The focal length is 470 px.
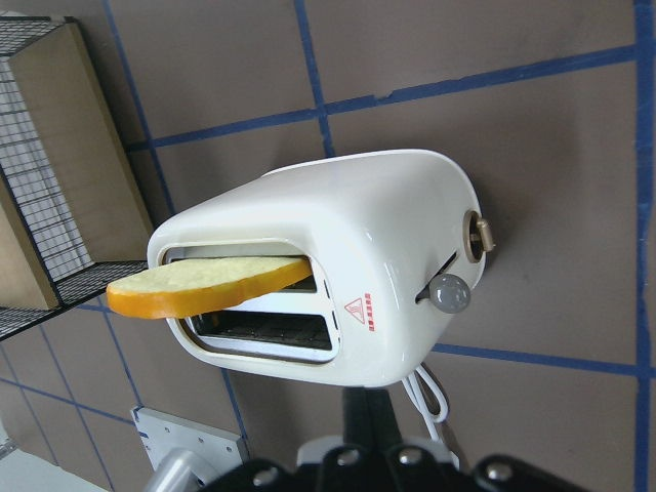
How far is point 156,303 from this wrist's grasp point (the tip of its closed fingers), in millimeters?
140

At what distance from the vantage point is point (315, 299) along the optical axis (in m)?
0.298

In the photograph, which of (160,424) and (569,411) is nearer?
(569,411)

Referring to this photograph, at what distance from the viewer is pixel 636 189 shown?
32.4 centimetres

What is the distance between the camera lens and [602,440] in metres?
0.406

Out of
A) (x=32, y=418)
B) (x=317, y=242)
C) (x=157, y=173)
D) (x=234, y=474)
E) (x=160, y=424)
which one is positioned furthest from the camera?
(x=32, y=418)

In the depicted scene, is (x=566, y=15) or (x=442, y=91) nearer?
(x=566, y=15)

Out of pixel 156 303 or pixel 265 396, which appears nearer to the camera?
pixel 156 303

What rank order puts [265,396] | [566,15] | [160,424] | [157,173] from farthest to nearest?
[160,424]
[265,396]
[157,173]
[566,15]

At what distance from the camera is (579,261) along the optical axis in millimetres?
361

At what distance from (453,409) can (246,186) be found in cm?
30.0

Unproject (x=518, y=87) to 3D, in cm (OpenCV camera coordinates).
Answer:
(13.2, -11.1, 33.9)

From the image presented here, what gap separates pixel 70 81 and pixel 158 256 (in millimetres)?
344

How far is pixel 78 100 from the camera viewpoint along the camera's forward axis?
0.571 meters

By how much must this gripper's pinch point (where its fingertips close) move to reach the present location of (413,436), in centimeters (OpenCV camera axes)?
(7.6, 15.2, 35.9)

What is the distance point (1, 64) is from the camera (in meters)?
0.618

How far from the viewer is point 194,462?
2.509 feet

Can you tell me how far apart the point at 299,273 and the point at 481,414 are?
279 millimetres

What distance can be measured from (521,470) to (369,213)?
18.4cm

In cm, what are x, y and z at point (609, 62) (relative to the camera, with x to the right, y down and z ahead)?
(17.9, -11.7, 30.6)

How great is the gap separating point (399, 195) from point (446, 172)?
0.235 feet

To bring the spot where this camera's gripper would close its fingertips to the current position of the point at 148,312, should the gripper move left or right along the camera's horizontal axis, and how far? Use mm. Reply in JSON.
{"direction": "left", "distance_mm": 109}

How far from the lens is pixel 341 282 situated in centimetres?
27.7

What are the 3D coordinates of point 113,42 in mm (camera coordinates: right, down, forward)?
(-246, -223, 526)

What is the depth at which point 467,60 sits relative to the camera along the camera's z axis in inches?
13.74

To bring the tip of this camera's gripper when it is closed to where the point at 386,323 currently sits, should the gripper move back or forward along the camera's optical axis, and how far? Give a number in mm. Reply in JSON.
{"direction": "forward", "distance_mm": 112}

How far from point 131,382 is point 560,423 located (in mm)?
675
